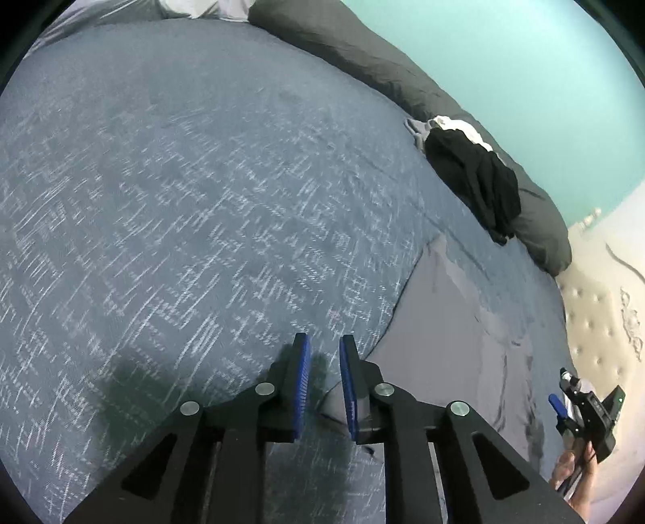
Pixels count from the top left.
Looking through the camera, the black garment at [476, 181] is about 51.2 centimeters away.
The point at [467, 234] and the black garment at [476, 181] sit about 21.7 centimeters from each other.
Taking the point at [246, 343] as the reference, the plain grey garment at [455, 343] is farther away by 10.5 centimeters.
